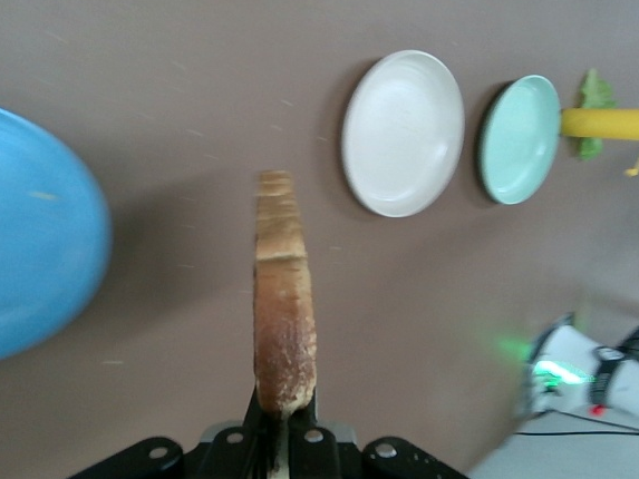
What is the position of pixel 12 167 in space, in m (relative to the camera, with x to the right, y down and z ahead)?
(-0.232, -0.054, 0.319)

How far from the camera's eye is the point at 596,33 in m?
0.788

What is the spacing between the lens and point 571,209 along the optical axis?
922 millimetres

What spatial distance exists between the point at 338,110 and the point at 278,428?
422 mm

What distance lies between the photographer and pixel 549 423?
1.034 meters

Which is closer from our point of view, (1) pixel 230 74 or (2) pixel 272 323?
(2) pixel 272 323

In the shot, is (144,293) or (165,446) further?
(144,293)

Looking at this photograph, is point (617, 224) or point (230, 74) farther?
point (617, 224)

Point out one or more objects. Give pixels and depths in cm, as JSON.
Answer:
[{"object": "slice", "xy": [283, 302], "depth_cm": 12.5}]

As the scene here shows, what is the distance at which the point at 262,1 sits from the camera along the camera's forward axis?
41.0 cm

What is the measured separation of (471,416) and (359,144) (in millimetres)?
666

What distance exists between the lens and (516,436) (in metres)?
1.037

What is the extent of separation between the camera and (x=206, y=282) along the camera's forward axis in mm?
455

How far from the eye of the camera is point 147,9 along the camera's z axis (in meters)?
0.353

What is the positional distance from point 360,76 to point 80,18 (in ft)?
0.955

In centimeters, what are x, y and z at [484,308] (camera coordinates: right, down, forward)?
(30.7, 12.8, 81.0)

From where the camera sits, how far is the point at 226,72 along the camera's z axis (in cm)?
40.7

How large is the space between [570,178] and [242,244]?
73.3 centimetres
